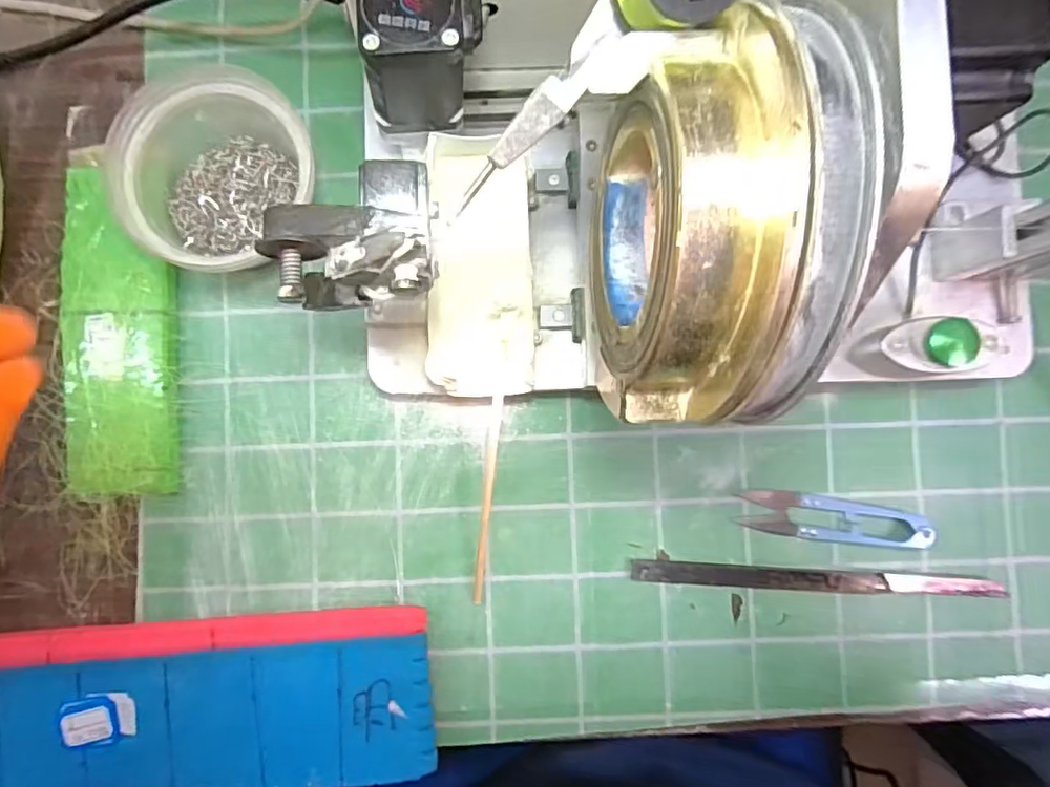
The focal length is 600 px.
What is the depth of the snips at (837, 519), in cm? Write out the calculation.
Opposite edges: (743, 514), (936, 535)
Actual size parallel to the image plane ~ 10.6 cm
Apparent size = sqrt((936 - 743)**2 + (535 - 514)**2) = 194 px
Distance from the camera = focal length * actual size / apparent size = 600 * 10.6 / 194 = 32.8 cm
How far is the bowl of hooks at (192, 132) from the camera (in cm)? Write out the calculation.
Opposite edges: (100, 163), (314, 163)
Actual size parallel to the image plane ~ 11.4 cm
Apparent size = 314 - 100 = 214 px
Distance from the camera = focal length * actual size / apparent size = 600 * 11.4 / 214 = 32.0 cm
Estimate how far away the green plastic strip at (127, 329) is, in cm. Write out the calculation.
Opposite edges: (93, 162), (104, 497)
Actual size parallel to the image plane ~ 18.8 cm
Apparent size = sqrt((104 - 93)**2 + (497 - 162)**2) = 335 px
Distance from the camera = focal length * actual size / apparent size = 600 * 18.8 / 335 = 33.7 cm
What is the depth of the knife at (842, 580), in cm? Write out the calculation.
Opposite edges: (630, 570), (1008, 591)
Actual size parallel to the image plane ~ 20.6 cm
Apparent size = sqrt((1008 - 630)**2 + (591 - 570)**2) = 379 px
Distance from the camera = focal length * actual size / apparent size = 600 * 20.6 / 379 = 32.6 cm
